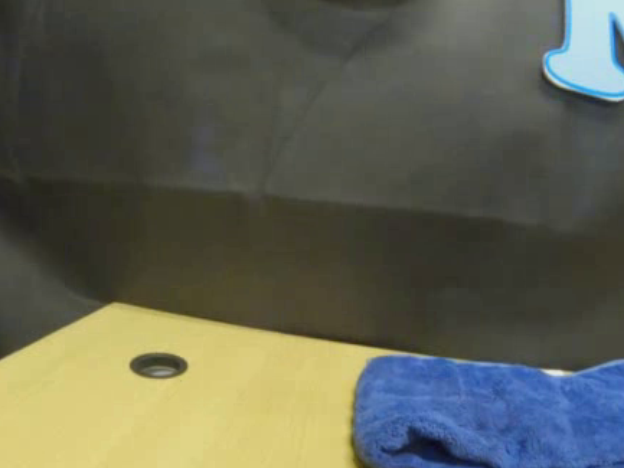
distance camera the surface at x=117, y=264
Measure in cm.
56.6cm.

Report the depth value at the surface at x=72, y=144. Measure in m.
0.515m.

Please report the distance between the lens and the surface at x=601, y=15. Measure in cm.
45.2cm.

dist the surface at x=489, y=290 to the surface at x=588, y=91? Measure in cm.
31.4cm.

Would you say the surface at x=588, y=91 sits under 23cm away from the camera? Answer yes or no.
No.

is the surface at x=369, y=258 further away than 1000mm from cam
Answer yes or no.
No.

